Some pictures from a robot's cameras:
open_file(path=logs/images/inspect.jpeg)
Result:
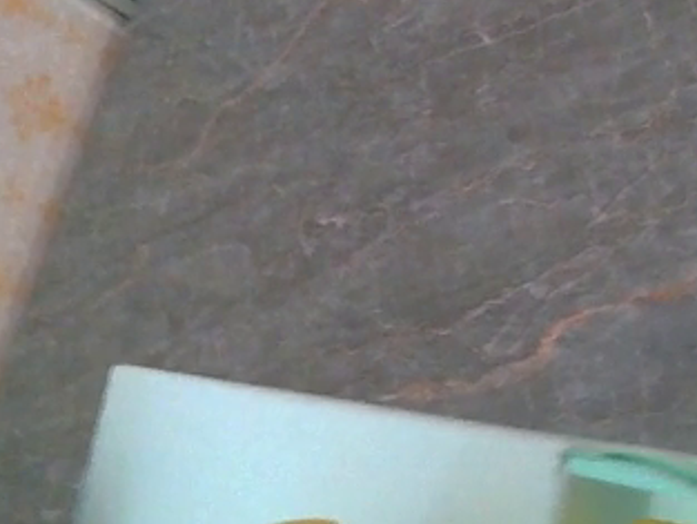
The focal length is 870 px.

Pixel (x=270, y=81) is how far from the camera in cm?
61.2

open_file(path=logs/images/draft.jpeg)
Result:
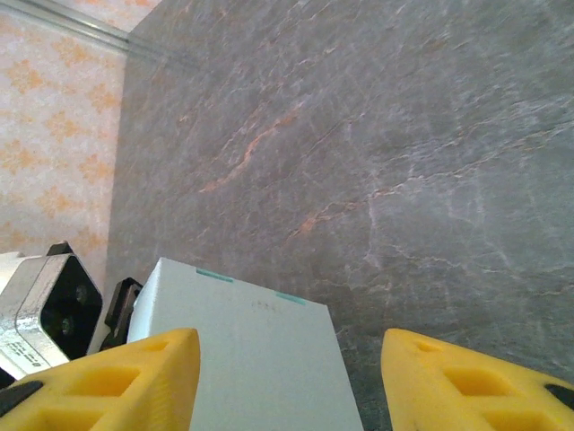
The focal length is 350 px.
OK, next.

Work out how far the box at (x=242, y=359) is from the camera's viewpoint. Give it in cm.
15.0

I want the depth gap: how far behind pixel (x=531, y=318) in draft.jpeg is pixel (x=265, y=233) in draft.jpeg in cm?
15.5

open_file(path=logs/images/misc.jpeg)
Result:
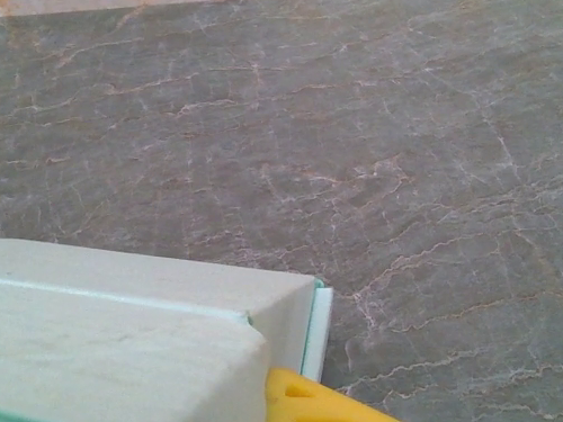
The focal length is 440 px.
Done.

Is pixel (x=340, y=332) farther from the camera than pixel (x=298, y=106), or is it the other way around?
pixel (x=298, y=106)

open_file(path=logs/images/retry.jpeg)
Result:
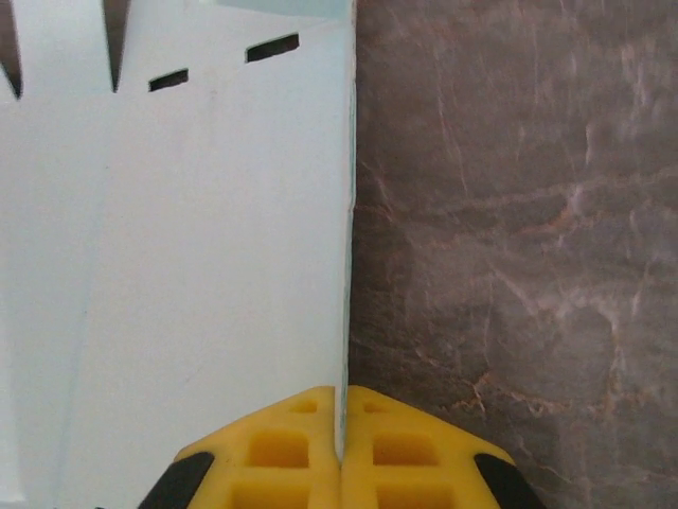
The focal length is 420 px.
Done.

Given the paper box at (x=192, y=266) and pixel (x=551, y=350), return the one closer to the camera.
pixel (x=551, y=350)

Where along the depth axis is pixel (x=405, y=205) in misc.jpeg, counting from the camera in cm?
23.8

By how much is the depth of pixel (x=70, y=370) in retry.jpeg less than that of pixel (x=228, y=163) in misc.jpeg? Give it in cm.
13.3

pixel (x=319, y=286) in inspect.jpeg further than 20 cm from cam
yes

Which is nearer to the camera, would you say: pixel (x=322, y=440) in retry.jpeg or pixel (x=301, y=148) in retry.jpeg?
pixel (x=322, y=440) in retry.jpeg

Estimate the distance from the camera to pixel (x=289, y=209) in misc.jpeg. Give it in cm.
24.3

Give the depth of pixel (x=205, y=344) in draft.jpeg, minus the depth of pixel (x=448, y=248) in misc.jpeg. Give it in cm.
-7.3

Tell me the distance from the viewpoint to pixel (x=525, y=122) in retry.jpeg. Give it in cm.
12.2

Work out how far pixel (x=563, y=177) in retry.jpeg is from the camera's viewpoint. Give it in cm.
11.6

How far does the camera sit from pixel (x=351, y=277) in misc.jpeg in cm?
21.4

